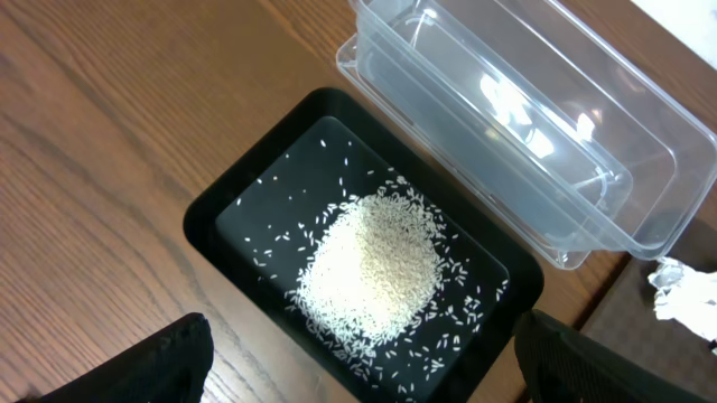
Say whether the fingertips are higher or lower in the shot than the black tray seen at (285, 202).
lower
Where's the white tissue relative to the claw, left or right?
right
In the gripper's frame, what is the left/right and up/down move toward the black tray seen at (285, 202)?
left by 7.1 cm and down by 7.8 cm
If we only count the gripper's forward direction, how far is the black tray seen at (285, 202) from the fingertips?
around 23.6 cm
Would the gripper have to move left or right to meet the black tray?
left
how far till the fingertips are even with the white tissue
around 19.6 cm
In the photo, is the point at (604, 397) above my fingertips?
no
